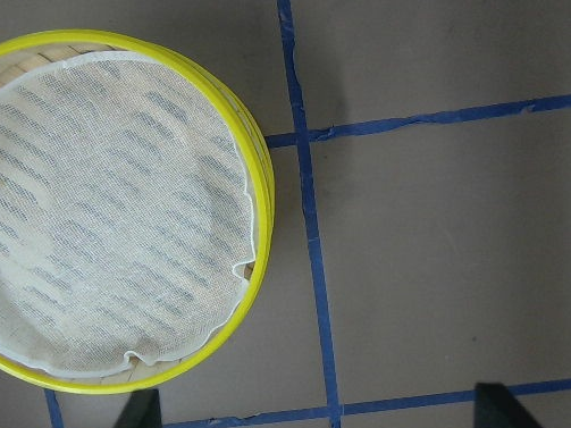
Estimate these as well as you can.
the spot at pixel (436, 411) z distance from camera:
46 centimetres
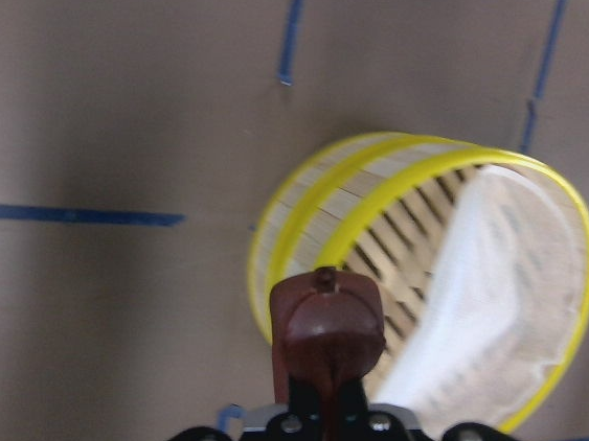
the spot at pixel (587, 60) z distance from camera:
42 centimetres
